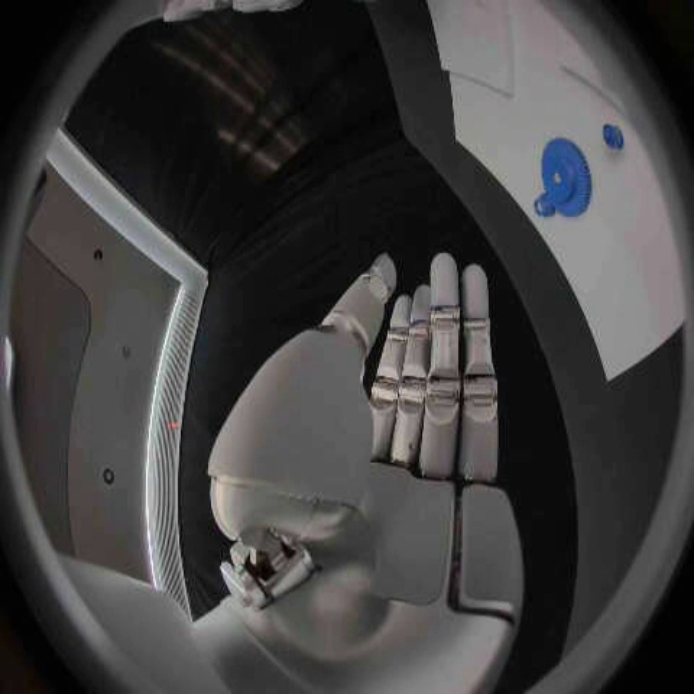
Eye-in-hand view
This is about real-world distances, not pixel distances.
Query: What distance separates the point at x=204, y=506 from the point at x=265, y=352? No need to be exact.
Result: Approximately 70 centimeters
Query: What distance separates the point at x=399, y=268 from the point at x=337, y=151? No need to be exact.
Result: Approximately 86 centimeters
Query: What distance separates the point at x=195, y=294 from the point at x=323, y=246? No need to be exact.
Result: Approximately 108 centimeters
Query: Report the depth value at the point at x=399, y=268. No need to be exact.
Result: Approximately 62 centimeters
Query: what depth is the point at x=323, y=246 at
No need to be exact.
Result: Approximately 81 centimeters
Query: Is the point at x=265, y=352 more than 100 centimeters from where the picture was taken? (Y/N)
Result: N
